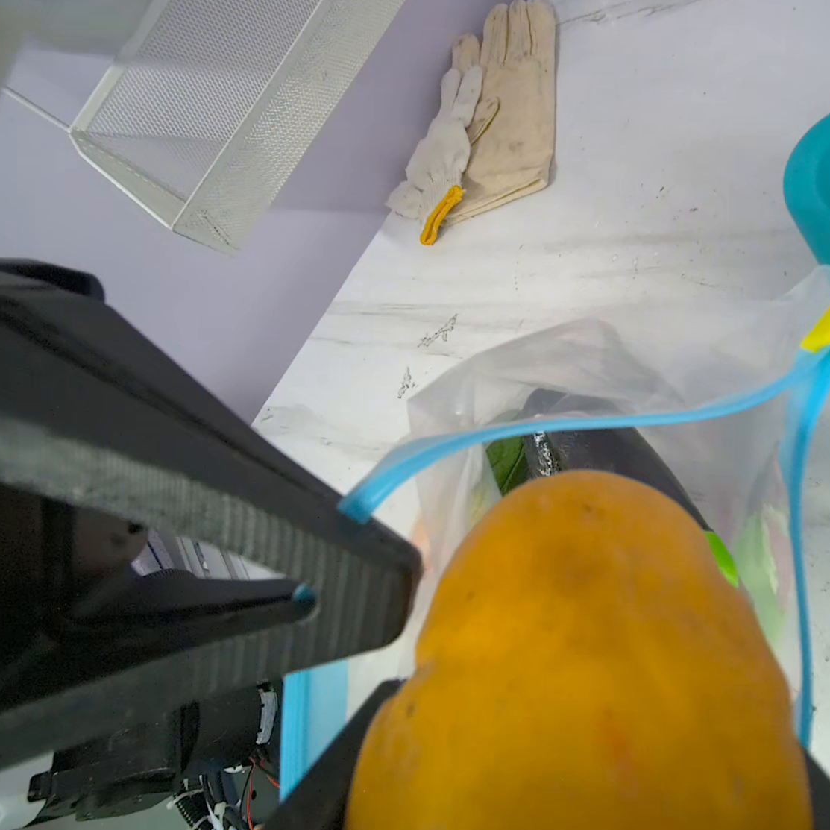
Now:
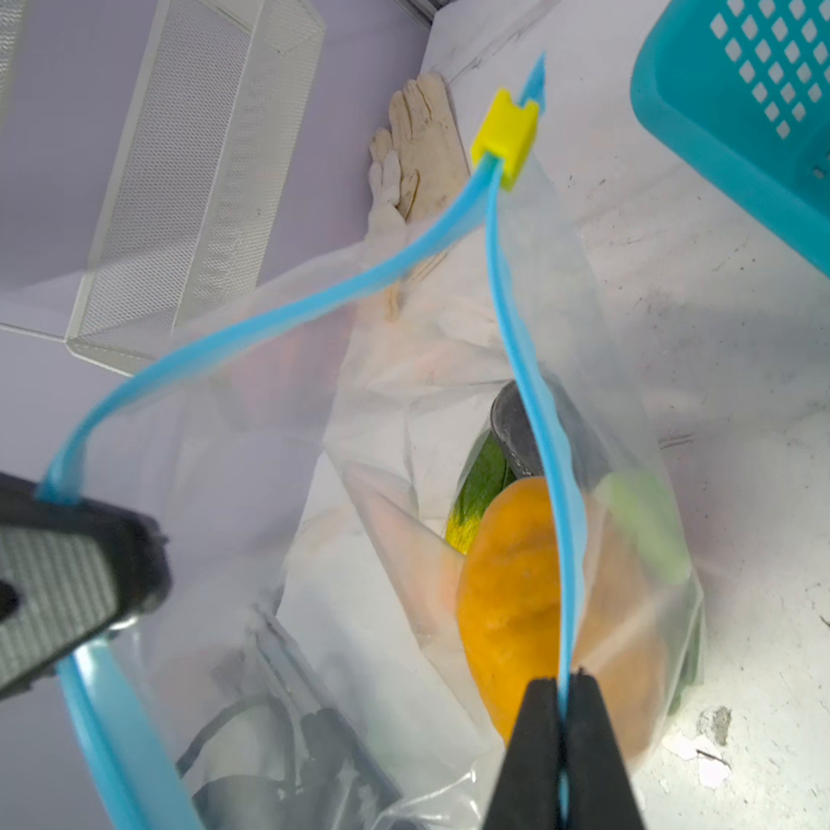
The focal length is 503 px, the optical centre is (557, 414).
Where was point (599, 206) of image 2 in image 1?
[682, 232]
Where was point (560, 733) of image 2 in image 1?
on the gripper
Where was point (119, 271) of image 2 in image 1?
[152, 76]
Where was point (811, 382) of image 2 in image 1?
out of view
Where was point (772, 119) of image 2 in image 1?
out of view
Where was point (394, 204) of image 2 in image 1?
[464, 125]
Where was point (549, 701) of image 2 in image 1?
on the gripper
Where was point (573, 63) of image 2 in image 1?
[701, 71]
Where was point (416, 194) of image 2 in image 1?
[491, 124]
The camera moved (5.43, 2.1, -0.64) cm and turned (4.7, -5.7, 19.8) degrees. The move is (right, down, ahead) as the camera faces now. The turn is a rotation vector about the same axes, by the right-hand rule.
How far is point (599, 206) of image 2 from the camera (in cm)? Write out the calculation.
Same point in image 1: (682, 232)
Lens distortion: small, but non-square pixels can throw off triangulation
Estimated depth ≈ 38.1 cm
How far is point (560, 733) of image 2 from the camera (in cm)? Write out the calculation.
Same point in image 1: it moves with the camera, so can't triangulate
Estimated depth ≈ 8.1 cm
